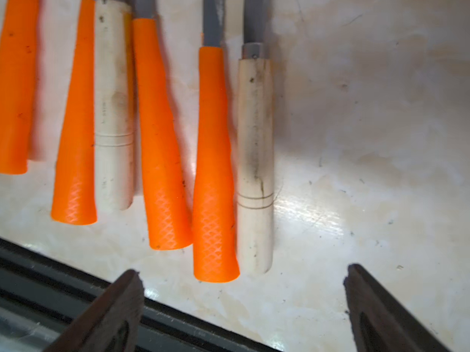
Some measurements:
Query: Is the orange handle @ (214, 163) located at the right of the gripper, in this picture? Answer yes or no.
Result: No
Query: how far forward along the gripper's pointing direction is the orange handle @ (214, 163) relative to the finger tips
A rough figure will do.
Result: 8 cm
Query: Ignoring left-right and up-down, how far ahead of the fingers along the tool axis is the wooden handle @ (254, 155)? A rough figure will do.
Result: 7 cm
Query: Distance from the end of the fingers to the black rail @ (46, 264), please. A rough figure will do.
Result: 22 cm
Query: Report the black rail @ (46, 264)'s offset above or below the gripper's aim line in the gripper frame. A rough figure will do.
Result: 10 cm down
